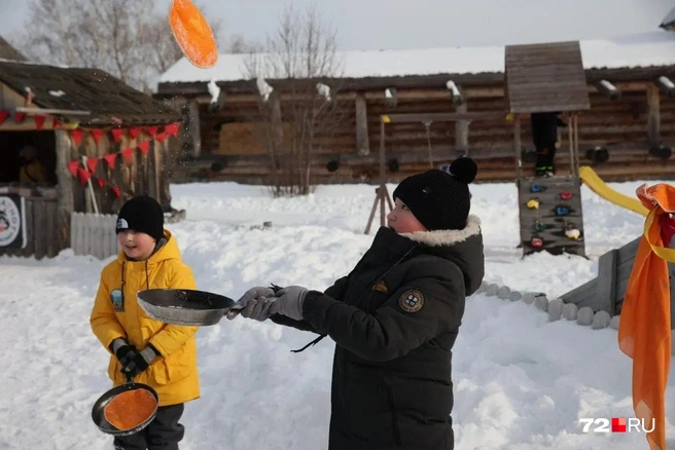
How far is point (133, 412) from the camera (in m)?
3.016
